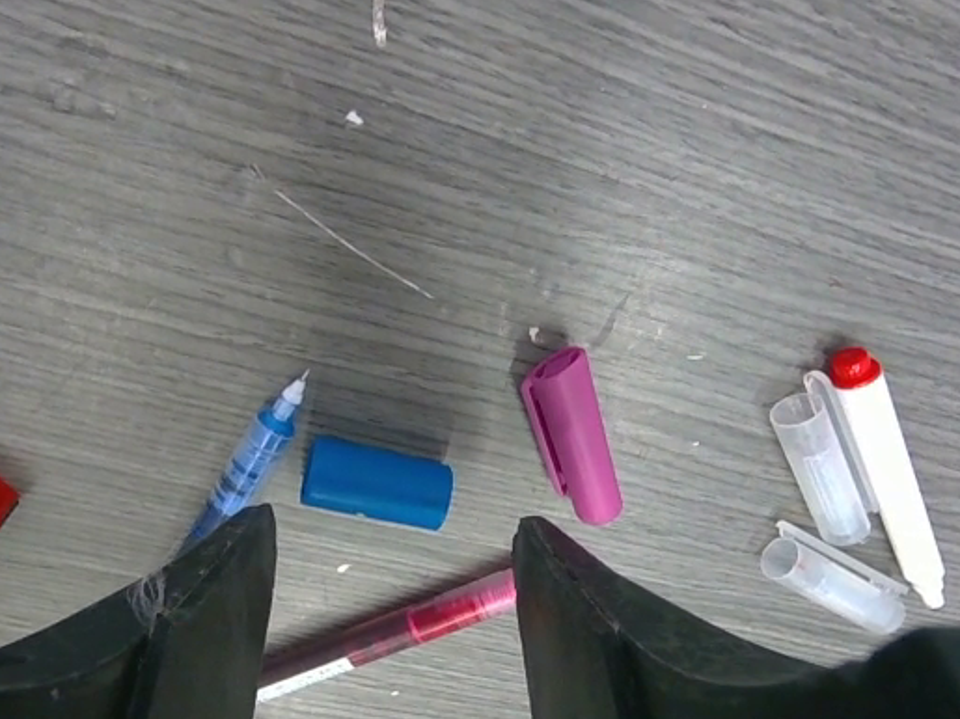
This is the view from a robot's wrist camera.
Estimate depth: the blue pen at pixel (245, 466).
Options: 9 inches | 6 inches
=> 6 inches
Estimate depth: the magenta cap at pixel (573, 433).
Options: 6 inches | 10 inches
=> 6 inches
Estimate depth: the maroon pen at pixel (388, 632).
Options: 7 inches | 4 inches | 12 inches
=> 7 inches
Estimate depth: the blue cap at pixel (377, 483).
Options: 8 inches | 6 inches | 17 inches | 12 inches
=> 6 inches
Estimate depth: the red-tipped pen at pixel (886, 470).
Options: 7 inches | 4 inches | 3 inches
=> 7 inches
What's the distance between the magenta cap at pixel (573, 433) and the red-tipped pen at pixel (886, 470)? A rough figure will do.
=> 3 inches
